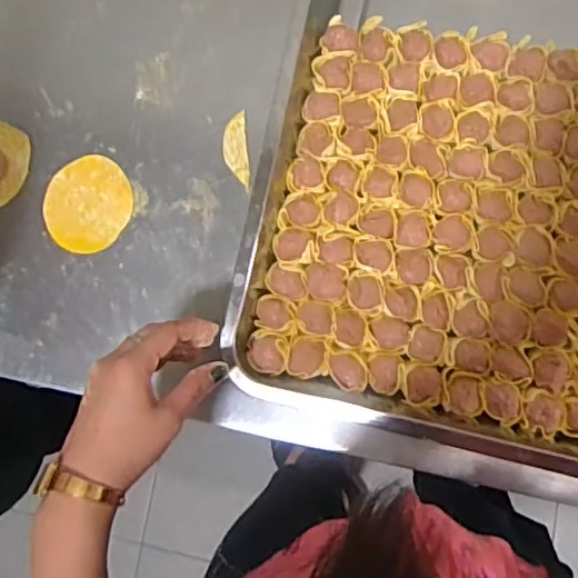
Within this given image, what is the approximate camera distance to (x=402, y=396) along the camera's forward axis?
1.617ft

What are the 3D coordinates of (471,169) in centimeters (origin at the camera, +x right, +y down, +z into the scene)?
(14.1, -9.3, 47.6)

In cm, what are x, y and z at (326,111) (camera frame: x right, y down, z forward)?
(3.2, -14.5, 50.4)

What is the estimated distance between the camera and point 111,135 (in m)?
0.571

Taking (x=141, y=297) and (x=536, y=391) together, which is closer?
(x=536, y=391)

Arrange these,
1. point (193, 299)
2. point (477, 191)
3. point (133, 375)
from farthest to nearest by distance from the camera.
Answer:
1. point (193, 299)
2. point (477, 191)
3. point (133, 375)

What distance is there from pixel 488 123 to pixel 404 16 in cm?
51.6

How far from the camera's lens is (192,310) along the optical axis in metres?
0.553

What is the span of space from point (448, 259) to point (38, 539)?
0.321 metres

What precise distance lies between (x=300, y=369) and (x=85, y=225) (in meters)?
0.232

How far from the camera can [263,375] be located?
0.504 meters

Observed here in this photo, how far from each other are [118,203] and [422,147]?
0.269m

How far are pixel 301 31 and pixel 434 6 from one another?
1.630ft

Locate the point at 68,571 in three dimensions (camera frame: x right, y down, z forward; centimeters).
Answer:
(-12.0, 15.4, 38.7)

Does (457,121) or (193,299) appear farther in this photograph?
(193,299)

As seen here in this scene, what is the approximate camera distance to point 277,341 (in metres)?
0.503

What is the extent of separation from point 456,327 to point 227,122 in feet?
0.862

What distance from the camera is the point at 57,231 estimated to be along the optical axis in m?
0.578

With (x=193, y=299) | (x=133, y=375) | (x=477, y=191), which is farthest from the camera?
(x=193, y=299)

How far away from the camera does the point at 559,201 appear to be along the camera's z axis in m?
0.461

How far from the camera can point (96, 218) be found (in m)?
0.572

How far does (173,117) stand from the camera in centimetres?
56.1
